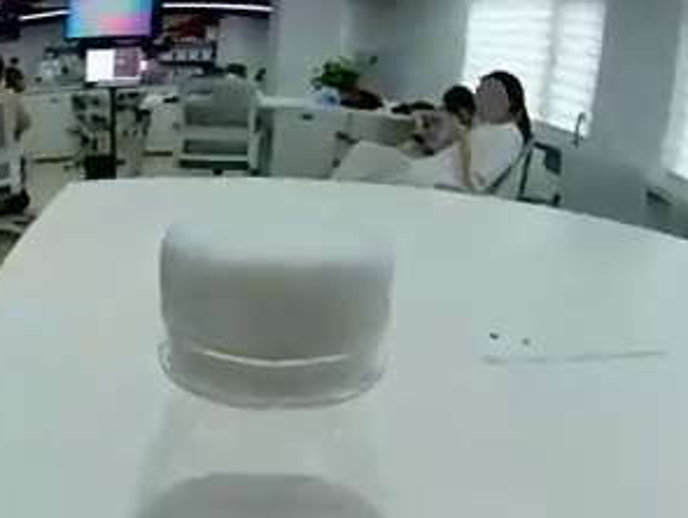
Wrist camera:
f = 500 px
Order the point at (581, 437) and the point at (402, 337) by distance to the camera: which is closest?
The point at (581, 437).

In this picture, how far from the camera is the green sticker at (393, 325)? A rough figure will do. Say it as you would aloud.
Not in view.

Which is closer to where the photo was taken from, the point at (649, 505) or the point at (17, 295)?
The point at (649, 505).

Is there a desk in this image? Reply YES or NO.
YES.

